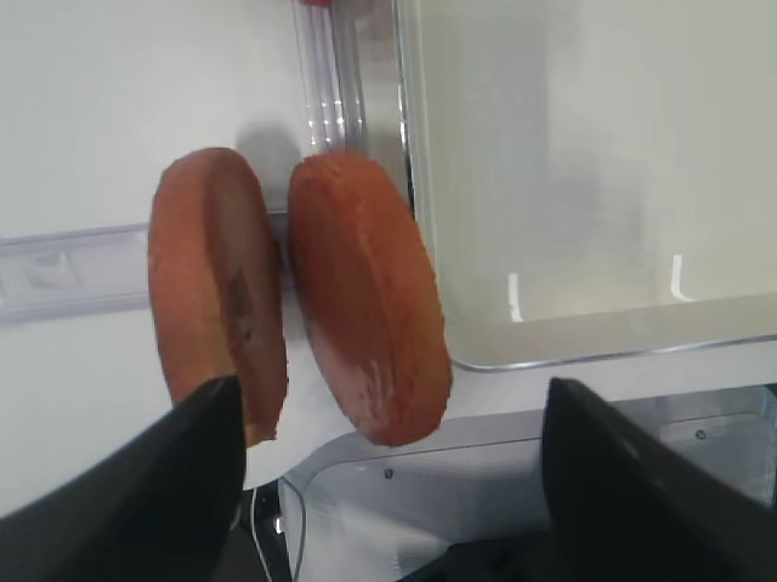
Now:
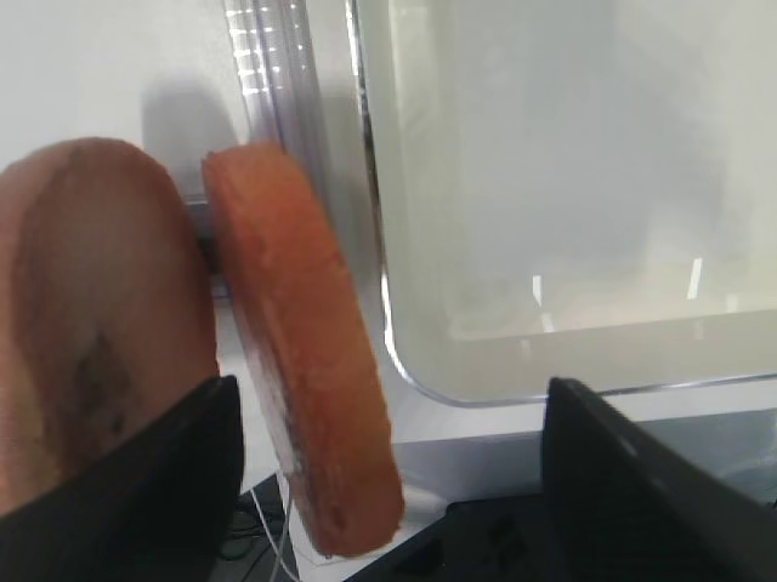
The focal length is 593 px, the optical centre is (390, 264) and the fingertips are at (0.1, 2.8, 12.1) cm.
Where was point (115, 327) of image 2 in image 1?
[245, 269]
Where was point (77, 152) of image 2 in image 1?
[221, 152]
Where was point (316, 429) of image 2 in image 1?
[396, 313]
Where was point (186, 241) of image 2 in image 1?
[268, 236]
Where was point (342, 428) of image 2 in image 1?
[413, 313]
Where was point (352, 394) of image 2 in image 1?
[420, 292]
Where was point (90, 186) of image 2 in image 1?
[229, 175]
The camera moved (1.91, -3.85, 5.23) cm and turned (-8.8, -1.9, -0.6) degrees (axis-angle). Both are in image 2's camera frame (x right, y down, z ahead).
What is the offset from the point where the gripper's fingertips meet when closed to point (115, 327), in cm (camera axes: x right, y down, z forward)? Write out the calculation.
In image 1: (245, 269)
Lens distortion: small
With the camera's turn undone = (245, 269) rotated by (8.8, 1.9, 0.6) degrees = (265, 176)
Parallax in y = 176 - 327 = -151 px
Pixels from centre = 176 - 264 = -88 px
Depth = (focal length · move down - pixels from centre · move ahead) / parallax = (593 · (-3.85) - (-88) · 5.23) / (-151) = (-2283.05 - (-460.24)) / (-151) = -1822.81 / (-151) = 12.1 cm
Right of the camera = (x - centre x) · depth / focal length = (115 - 390) · 12.1 / 593 = -5.6 cm
Down from the camera = (y - centre y) · depth / focal length = (327 - 264) · 12.1 / 593 = 1.3 cm
From the fingertips = (right, down, depth) - fingertips = (-5.6, 1.3, 12.1) - (0.1, 2.8, 12.1) = (-5.7, -1.5, 0.0) cm
Would the fingertips close on that exact spot? no
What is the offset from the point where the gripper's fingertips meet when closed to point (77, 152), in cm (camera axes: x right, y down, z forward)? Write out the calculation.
In image 1: (221, 152)
Lens distortion: small
With the camera's turn undone = (221, 152) rotated by (8.8, 1.9, 0.6) degrees = (237, 54)
Parallax in x = 237 - 77 = 160 px
Pixels from centre = 237 - 390 = -153 px
Depth = (focal length · move right - pixels from centre · move ahead) / parallax = (593 · 1.91 - (-153) · 5.23) / 160 = (1132.63 - (-800.19)) / 160 = 1932.82 / 160 = 12.1 cm
Right of the camera = (x - centre x) · depth / focal length = (77 - 390) · 12.1 / 593 = -6.4 cm
Down from the camera = (y - centre y) · depth / focal length = (152 - 264) · 12.1 / 593 = -2.3 cm
From the fingertips = (right, down, depth) - fingertips = (-6.4, -2.3, 12.1) - (0.1, 2.8, 12.1) = (-6.5, -5.1, 0.0) cm
Would the fingertips close on that exact spot? no
